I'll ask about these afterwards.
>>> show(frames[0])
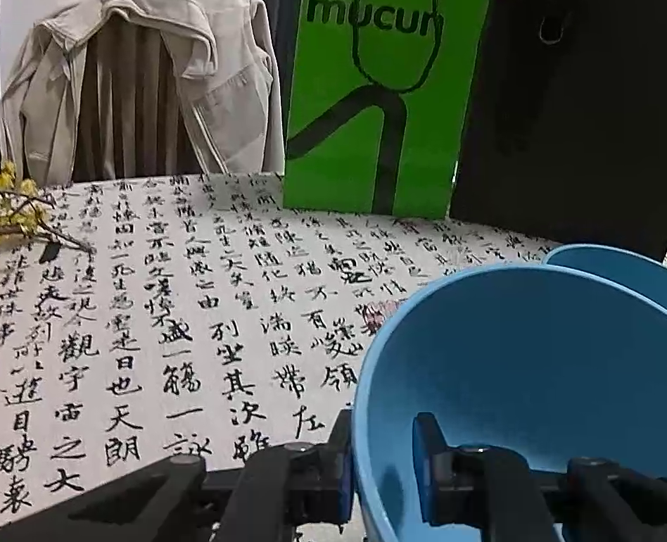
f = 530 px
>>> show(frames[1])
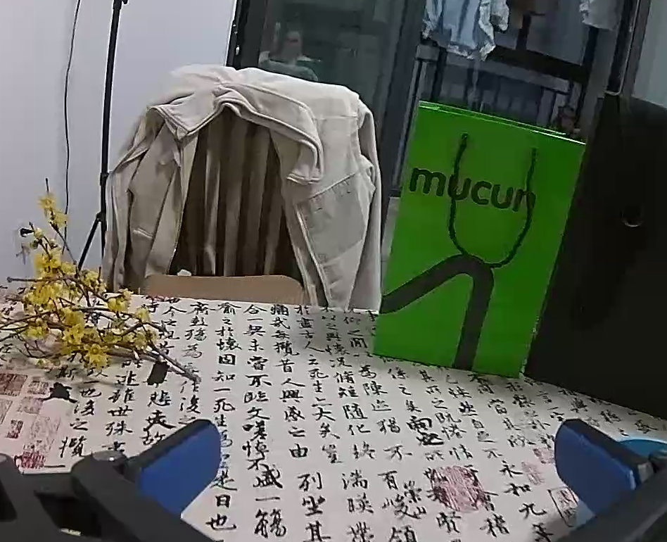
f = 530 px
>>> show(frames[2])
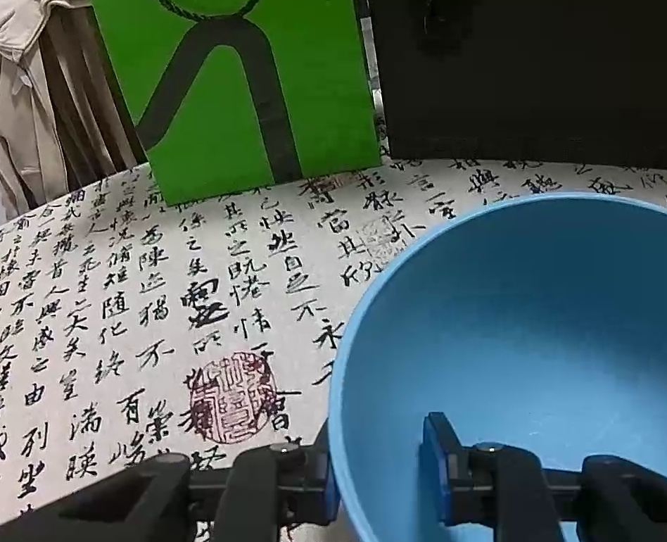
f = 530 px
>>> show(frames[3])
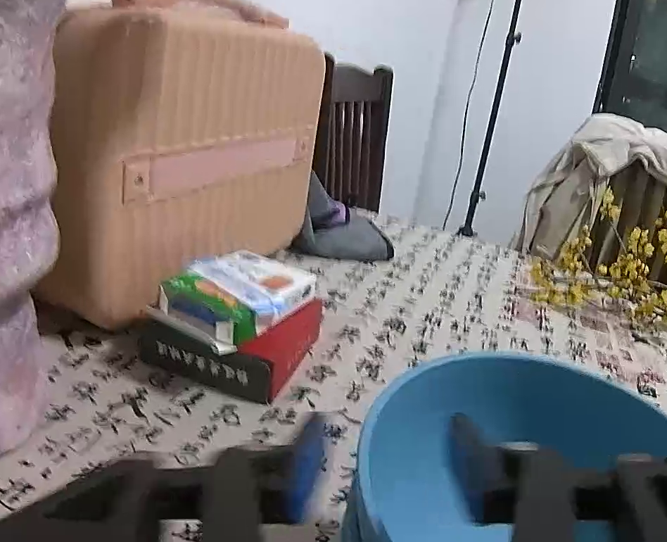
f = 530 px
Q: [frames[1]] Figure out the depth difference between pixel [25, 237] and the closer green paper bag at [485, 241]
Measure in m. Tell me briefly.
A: Something like 1.021 m.
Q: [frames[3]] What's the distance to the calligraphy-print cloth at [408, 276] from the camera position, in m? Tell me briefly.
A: Around 0.619 m.
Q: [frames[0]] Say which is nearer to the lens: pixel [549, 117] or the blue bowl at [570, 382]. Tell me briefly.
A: The closer one is the blue bowl at [570, 382].
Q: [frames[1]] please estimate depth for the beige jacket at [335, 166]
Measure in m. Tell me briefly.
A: It's 1.214 m away.
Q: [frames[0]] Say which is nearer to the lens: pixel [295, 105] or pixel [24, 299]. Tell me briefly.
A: Pixel [24, 299] is the nearer one.
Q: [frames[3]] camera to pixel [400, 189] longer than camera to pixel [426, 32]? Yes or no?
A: yes
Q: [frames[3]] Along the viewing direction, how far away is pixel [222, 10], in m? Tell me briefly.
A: 0.416 m, roughly.
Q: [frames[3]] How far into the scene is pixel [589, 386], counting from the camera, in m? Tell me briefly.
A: That's 0.208 m.
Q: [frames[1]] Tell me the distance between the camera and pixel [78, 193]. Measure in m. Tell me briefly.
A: I'd estimate 1.733 m.
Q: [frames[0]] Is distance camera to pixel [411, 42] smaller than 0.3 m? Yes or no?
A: no
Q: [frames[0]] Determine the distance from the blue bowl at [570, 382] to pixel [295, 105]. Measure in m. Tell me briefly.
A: That's roughly 0.394 m.
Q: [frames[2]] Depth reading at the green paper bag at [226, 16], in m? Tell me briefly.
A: Roughly 0.320 m.
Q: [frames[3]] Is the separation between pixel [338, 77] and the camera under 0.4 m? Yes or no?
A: no
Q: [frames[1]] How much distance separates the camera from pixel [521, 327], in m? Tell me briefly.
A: I'd say 0.569 m.
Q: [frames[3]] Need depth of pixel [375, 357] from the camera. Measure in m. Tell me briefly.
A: 0.433 m, roughly.
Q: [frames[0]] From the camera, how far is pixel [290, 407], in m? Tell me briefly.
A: I'd say 0.301 m.
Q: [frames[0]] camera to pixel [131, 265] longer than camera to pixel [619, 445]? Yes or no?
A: yes
